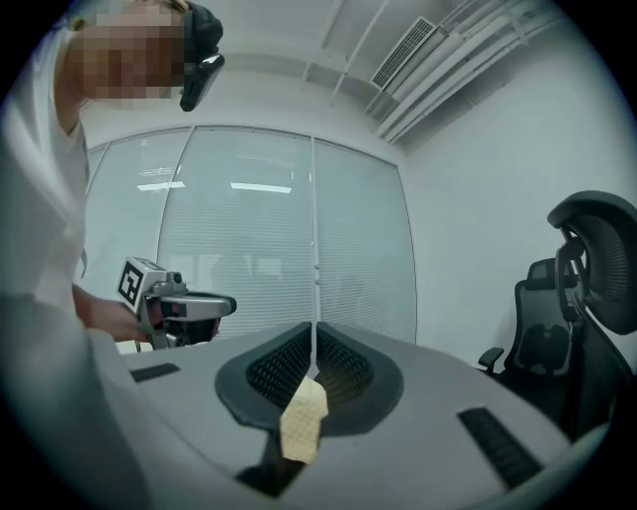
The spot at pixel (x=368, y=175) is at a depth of 1.372 m.
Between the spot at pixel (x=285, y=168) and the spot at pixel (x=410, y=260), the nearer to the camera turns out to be the spot at pixel (x=285, y=168).
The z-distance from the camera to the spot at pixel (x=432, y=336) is 1.172 m.
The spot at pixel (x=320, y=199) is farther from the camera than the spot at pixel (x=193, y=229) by 0.338 m.
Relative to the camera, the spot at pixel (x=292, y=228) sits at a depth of 1.040 m.
